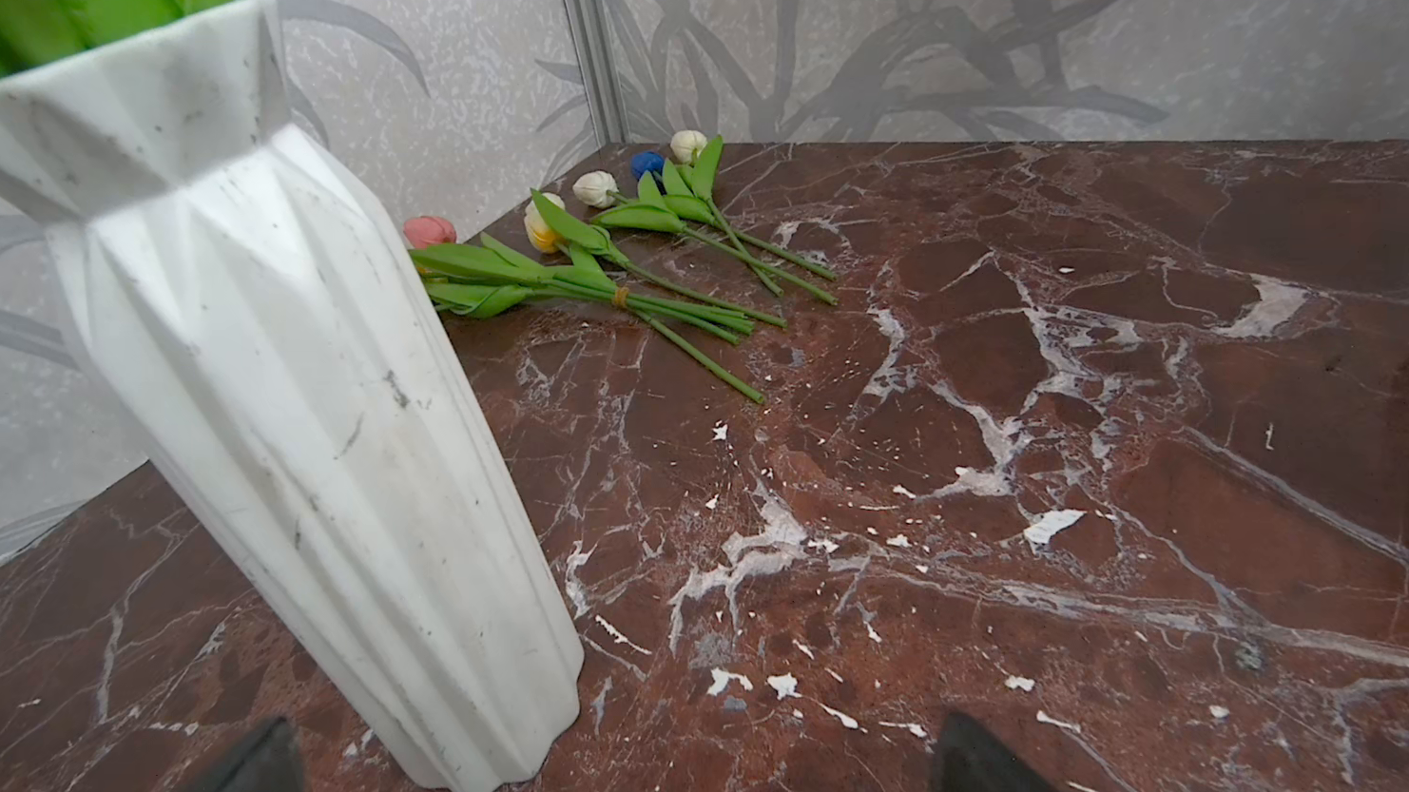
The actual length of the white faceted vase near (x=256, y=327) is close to 236 mm.
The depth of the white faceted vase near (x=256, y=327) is 142 mm.
